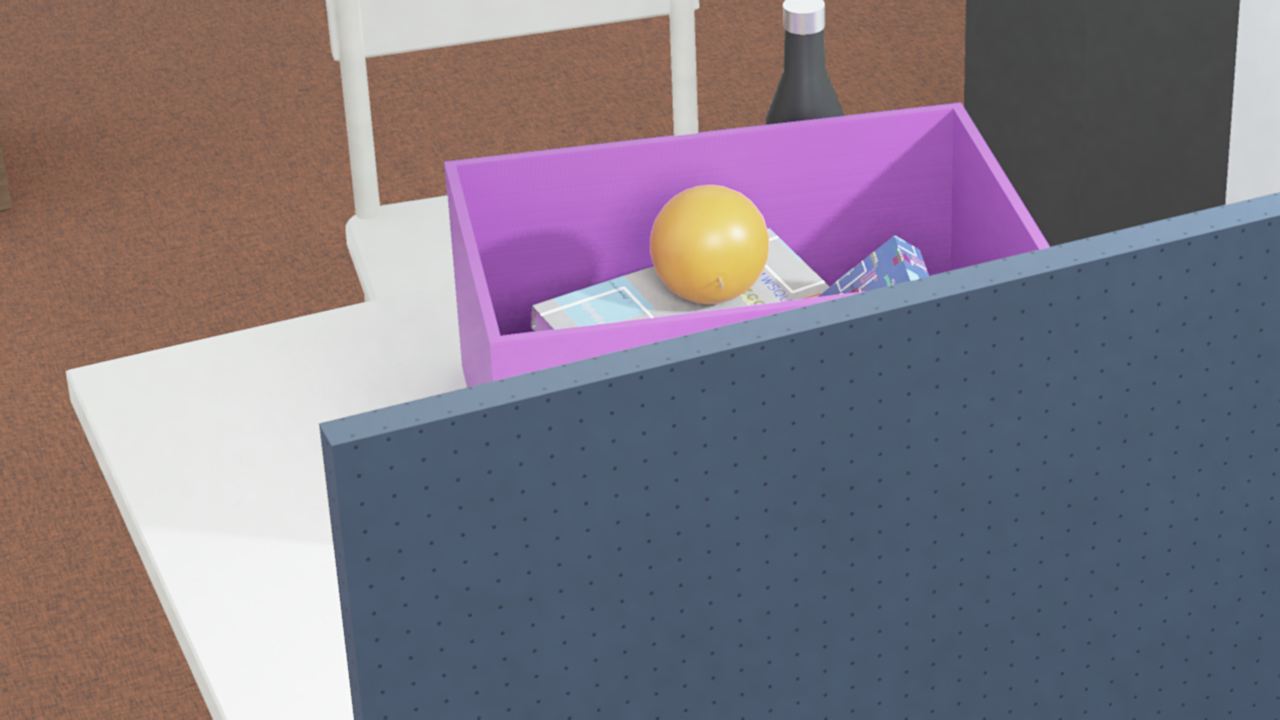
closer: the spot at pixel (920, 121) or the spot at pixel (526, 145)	The spot at pixel (920, 121)
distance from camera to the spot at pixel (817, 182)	2.1 metres
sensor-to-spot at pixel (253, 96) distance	4.7 metres
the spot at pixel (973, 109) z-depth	4.2 metres
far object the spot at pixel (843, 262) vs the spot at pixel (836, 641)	The spot at pixel (843, 262)
